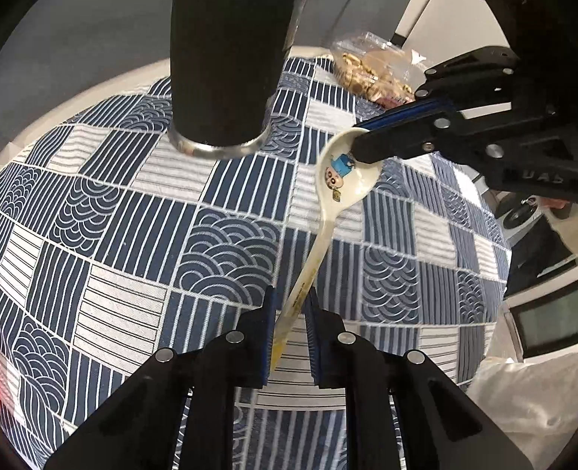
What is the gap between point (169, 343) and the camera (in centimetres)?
13.2

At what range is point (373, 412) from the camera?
0.148ft

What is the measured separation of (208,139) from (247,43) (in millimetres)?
100

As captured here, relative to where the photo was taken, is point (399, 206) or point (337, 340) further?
point (399, 206)

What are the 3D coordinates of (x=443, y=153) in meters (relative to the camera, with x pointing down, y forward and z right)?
(-0.035, 0.079, 0.067)

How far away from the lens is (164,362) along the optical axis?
60 millimetres

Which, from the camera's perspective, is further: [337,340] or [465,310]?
[465,310]

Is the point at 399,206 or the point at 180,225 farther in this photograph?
the point at 399,206

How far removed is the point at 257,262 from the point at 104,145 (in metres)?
0.217

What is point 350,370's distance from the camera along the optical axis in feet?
0.213

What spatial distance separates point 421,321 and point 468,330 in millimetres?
98

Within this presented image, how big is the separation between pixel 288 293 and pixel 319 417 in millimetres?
105

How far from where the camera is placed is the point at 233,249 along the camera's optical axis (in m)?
0.175

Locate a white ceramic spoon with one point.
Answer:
[335, 182]

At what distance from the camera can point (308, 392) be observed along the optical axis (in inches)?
5.59

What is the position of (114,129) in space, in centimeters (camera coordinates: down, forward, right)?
(-12.5, 19.1, -20.5)

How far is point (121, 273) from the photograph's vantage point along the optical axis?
0.141 m

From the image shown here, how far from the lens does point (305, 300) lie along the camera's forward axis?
4.50 inches
